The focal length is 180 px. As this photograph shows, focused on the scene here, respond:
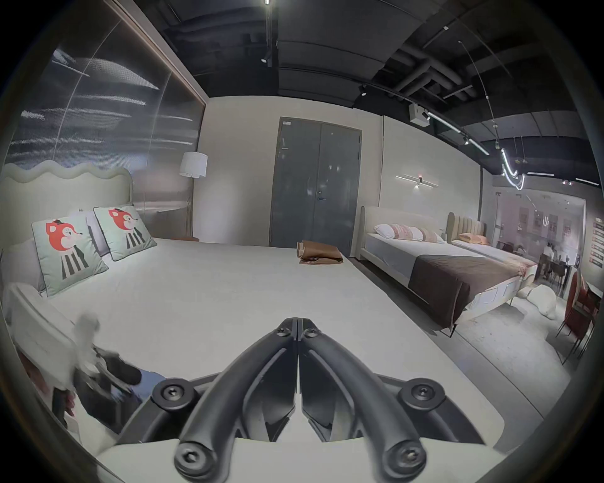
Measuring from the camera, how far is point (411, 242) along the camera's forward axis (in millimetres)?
2373

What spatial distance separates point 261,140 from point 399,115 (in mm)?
2789

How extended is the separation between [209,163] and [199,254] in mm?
2276

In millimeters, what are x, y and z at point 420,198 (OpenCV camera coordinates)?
(2417, -906, 3085)

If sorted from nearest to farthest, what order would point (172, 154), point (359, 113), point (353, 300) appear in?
1. point (353, 300)
2. point (172, 154)
3. point (359, 113)

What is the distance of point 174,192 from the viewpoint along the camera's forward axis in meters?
2.054

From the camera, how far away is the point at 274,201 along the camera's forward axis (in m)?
2.848

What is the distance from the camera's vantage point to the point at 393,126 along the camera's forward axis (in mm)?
2722

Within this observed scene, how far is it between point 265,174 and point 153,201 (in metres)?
1.730

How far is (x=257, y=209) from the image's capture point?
283.7 centimetres

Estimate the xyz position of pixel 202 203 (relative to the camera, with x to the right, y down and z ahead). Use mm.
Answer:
(-1672, -655, 2677)

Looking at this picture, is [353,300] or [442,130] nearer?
[353,300]

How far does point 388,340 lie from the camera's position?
0.437 meters

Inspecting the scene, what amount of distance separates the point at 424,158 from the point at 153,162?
181.93 inches

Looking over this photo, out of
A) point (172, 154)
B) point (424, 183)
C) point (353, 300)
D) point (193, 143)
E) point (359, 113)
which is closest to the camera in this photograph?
point (353, 300)

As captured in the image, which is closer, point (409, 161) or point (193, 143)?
point (193, 143)

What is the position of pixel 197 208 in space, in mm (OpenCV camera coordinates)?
(-1777, -575, 2677)

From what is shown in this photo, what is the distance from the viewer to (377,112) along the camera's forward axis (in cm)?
266.8

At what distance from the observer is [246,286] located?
27.65 inches

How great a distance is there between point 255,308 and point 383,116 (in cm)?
378.5

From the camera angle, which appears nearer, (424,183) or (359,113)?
(359,113)

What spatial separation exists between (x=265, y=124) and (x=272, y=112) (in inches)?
10.53

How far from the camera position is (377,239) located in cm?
251.2
